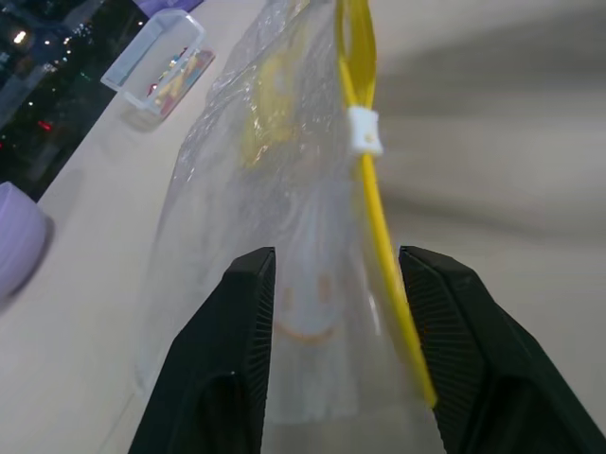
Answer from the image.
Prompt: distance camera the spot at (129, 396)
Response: about 0.180 meters

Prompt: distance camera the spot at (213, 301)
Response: about 0.074 meters

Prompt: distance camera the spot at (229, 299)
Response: about 0.074 meters

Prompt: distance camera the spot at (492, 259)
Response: about 0.116 meters

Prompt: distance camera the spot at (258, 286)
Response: about 0.077 meters

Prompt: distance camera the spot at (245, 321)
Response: about 0.068 meters

